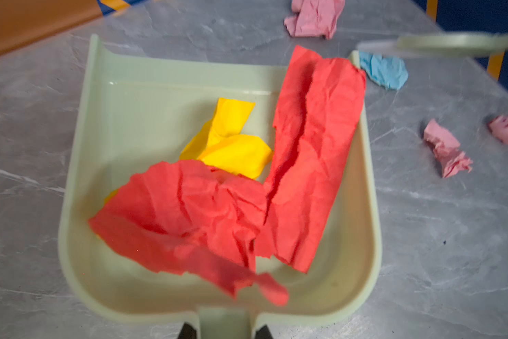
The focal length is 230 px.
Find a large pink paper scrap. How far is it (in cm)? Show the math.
Position in the image: (453, 159)
Opposite edges: (433, 118), (458, 171)
Span in the image = √((458 − 433)² + (171 − 118)²) = 59 px
Actual span ≈ 8.3 cm
Depth = focal length × actual span ÷ span in the image = 230 × 8.3 ÷ 59 = 32.4 cm
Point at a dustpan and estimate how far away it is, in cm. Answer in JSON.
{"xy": [149, 100], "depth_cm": 12.7}
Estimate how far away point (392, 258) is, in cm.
30.4
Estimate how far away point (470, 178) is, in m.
0.344
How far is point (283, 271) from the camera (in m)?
0.112
